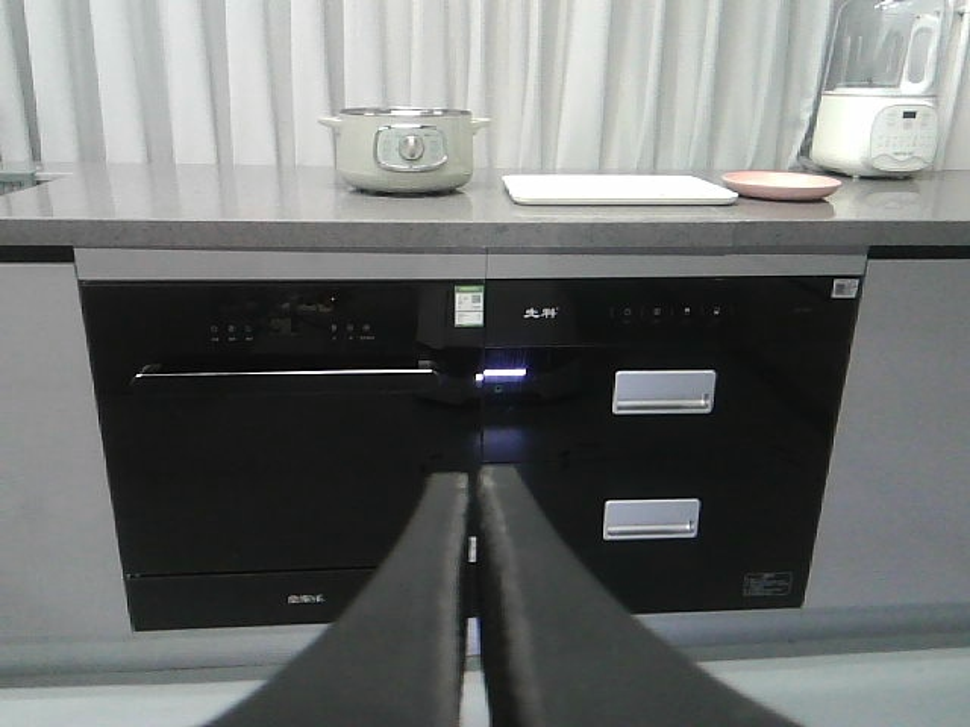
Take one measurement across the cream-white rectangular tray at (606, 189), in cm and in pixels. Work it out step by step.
True span ≈ 37.4 cm
Edge pixels: (506, 189), (725, 189)
Span in the image = 725 - 506 = 219 px
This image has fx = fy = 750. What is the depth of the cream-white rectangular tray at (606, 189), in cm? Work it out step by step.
Depth = focal length · true span / span in the image = 750 · 37.4 / 219 = 128.1 cm
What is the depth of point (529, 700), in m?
0.065
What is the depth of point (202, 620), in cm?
127.0
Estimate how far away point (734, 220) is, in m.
1.123
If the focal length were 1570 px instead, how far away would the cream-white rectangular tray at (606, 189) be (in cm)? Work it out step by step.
Depth = focal length · true span / span in the image = 1570 · 37.4 / 219 = 268.1 cm
